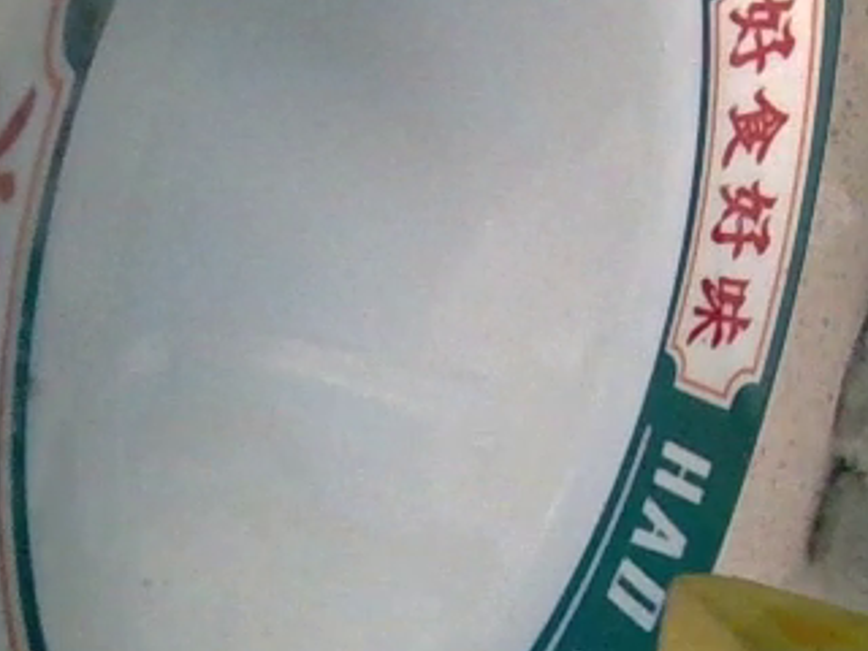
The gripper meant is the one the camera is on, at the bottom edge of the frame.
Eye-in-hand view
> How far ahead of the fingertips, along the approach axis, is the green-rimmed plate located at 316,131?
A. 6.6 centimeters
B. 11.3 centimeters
A
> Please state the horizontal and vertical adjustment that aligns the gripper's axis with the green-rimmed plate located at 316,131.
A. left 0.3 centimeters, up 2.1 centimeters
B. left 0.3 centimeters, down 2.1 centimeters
A
